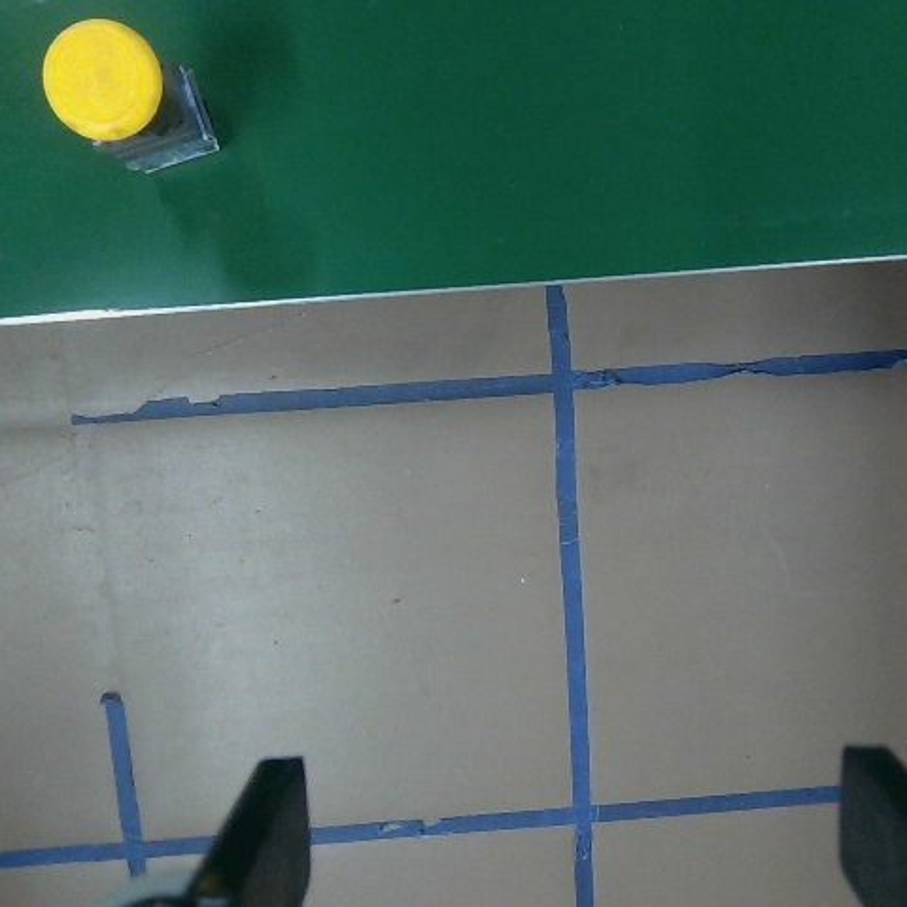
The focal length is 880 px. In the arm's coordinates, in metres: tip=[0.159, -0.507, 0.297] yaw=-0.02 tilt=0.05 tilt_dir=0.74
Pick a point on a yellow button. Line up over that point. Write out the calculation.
Yellow button: pixel (102, 74)
Going straight down, the gripper lands at: (505, 521)
Error right in the picture ≈ -0.141 m
Error up in the picture ≈ 0.182 m
Picture right, in the arm's axes = (cos(yaw), sin(yaw)) = (cos(-0.02), sin(-0.02)) = (1.000, -0.020)
Picture up, in the arm's axes = (-sin(yaw), cos(yaw)) = (0.020, 1.000)
Move = error right × picture right + error up × picture up = -0.141 × (1.000, -0.020) + 0.182 × (0.020, 1.000) = (-0.137, 0.185) m
New position = tip + move = (0.159, -0.507) + (-0.137, 0.185) = (0.022, -0.322) m
Length of the move = √((-0.137)² + 0.185²) = 0.230 m
Already lined up (within 0.02 m)? 0.230 ≥ 0.02, so no
